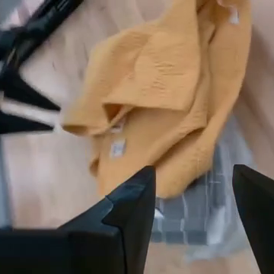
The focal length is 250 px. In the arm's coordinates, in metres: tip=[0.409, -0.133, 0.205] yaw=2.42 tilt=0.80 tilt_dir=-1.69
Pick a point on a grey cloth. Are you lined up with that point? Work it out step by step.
Grey cloth: at (194, 205)
Where the gripper would land if lowered straight down: (272, 195)
Error right in the image ≈ -0.060 m
Error up in the image ≈ -0.012 m
Image right, in the arm's axes = (cos(yaw), sin(yaw)) = (cos(2.42), sin(2.42)) = (-0.751, 0.661)
Image up, in the arm's axes = (-sin(yaw), cos(yaw)) = (-0.661, -0.751)
Move = error right * image right + error up * image up = -0.060 * (-0.751, 0.661) + (-0.012) * (-0.661, -0.751) = (0.053, -0.031) m
New position = tip + move = (0.409, -0.133) + (0.053, -0.031) = (0.462, -0.164) m
Length of the move = sqrt(0.053^2 + (-0.031)^2) = 0.061 m
Lined up (within 0.02 m)? 0.061 >= 0.02, so no
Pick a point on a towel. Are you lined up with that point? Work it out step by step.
Towel: at (172, 99)
Where the gripper would land if lowered straight down: (272, 195)
Error right in the image ≈ -0.068 m
Error up in the image ≈ 0.091 m
Image right, in the arm's axes = (cos(yaw), sin(yaw)) = (cos(2.42), sin(2.42)) = (-0.751, 0.661)
Image up, in the arm's axes = (-sin(yaw), cos(yaw)) = (-0.661, -0.751)
Move = error right * image right + error up * image up = -0.068 * (-0.751, 0.661) + 0.091 * (-0.661, -0.751) = (-0.009, -0.113) m
New position = tip + move = (0.409, -0.133) + (-0.009, -0.113) = (0.400, -0.246) m
Length of the move = sqrt((-0.009)^2 + (-0.113)^2) = 0.113 m
Lined up (within 0.02 m)? 0.113 >= 0.02, so no
